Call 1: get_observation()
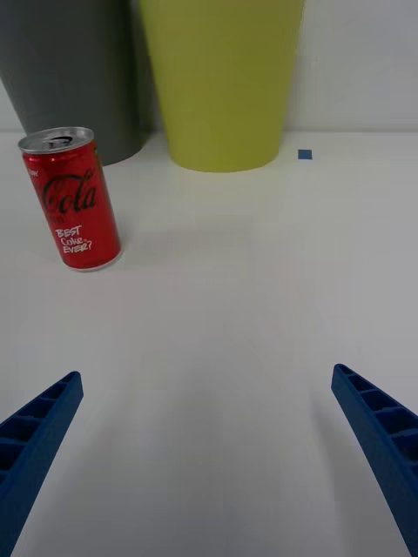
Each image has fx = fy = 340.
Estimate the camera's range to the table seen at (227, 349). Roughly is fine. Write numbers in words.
Twenty-two centimetres.
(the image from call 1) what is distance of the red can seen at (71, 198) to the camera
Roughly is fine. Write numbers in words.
Twenty-four centimetres.
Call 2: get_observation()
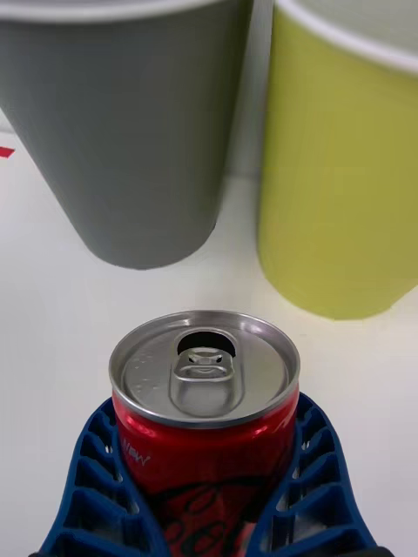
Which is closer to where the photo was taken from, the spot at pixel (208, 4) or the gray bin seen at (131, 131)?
The spot at pixel (208, 4).
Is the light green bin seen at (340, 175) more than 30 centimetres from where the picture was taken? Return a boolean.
False
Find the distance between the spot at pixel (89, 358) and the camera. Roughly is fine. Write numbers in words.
Twenty-nine centimetres.
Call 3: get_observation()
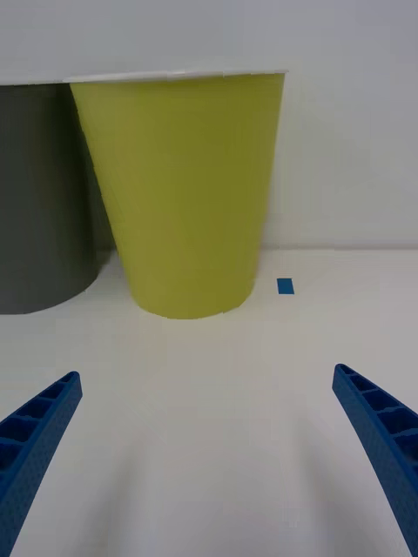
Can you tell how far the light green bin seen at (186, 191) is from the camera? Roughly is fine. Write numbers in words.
Twenty-nine centimetres.
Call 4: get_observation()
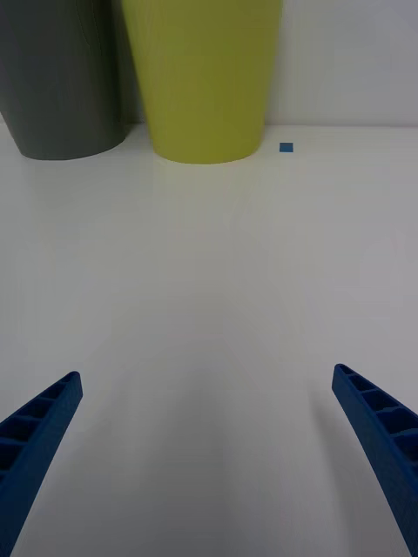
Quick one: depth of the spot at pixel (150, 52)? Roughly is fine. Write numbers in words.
Thirty-seven centimetres.
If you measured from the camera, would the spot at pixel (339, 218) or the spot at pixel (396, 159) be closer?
The spot at pixel (339, 218).
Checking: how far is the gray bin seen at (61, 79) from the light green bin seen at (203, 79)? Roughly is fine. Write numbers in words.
Seventeen centimetres.
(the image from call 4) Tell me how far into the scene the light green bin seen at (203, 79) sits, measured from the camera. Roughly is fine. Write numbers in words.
Thirty-seven centimetres.
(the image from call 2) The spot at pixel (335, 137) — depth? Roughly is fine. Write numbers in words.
Seventeen centimetres.
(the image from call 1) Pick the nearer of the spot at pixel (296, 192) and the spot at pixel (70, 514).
The spot at pixel (70, 514).
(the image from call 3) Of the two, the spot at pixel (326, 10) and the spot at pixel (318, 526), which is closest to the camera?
The spot at pixel (318, 526).
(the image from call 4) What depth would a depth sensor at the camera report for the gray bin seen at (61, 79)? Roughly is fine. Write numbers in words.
Forty centimetres.
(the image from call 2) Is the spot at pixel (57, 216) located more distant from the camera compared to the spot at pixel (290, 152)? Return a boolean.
True
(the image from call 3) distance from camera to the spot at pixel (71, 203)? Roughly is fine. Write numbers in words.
Thirty-seven centimetres.
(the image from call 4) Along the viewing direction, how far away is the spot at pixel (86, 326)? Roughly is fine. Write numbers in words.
Twenty-three centimetres.
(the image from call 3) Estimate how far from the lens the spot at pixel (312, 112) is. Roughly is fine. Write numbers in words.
Forty-one centimetres.
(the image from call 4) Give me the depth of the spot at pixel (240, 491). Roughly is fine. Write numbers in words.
Fifteen centimetres.
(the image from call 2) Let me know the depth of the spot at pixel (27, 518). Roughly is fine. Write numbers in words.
Twenty-three centimetres.
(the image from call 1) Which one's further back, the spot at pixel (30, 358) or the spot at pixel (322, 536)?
The spot at pixel (30, 358).
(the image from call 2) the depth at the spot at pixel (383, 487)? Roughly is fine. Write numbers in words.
Twenty-four centimetres.
